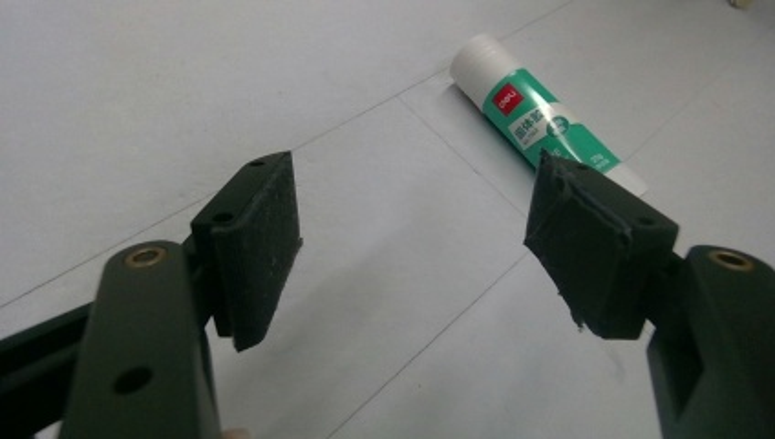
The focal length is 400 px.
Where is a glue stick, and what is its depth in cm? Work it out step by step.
Position in the image: (540, 114)
Edges: (513, 145), (556, 101)
Size in pixels = sqrt((556 - 513)**2 + (145 - 101)**2) = 62 px
Actual size ~ 2.4 cm
Depth = focal length * actual size / size in pixels = 400 * 2.4 / 62 = 15.5 cm
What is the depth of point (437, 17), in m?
0.218
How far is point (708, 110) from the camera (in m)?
0.209
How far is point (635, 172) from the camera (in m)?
0.182
